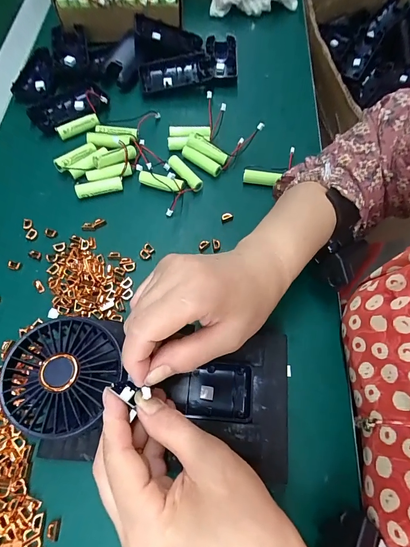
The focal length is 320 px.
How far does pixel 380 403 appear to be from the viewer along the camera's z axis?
227 mm

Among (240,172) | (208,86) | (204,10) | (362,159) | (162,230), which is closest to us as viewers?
(362,159)

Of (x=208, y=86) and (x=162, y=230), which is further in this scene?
(x=208, y=86)

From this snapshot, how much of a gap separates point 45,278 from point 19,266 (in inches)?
1.29

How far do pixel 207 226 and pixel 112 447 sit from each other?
0.831 feet

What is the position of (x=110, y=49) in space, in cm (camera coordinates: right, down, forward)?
(-13.1, -30.8, 47.5)

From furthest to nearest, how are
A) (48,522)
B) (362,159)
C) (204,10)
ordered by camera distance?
(204,10) → (362,159) → (48,522)

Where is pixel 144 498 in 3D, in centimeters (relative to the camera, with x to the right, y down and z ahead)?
(-3.1, 11.4, 15.0)

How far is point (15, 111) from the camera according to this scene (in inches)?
16.57

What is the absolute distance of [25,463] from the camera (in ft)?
0.777

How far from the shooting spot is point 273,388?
0.253 meters

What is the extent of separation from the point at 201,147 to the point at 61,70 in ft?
0.726

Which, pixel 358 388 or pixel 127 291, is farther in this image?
pixel 127 291

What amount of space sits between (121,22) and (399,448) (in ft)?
1.909

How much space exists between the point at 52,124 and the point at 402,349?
45.4 cm

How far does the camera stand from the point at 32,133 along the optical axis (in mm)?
404

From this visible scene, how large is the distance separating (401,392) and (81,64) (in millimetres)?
513

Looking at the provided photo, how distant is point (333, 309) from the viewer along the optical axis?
0.292 m

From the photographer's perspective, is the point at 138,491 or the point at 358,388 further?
the point at 358,388

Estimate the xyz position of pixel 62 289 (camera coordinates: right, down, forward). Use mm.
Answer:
(-139, 17, 310)

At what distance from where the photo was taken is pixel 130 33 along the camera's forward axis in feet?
1.538

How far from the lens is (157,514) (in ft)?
0.472

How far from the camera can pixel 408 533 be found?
17.5 cm
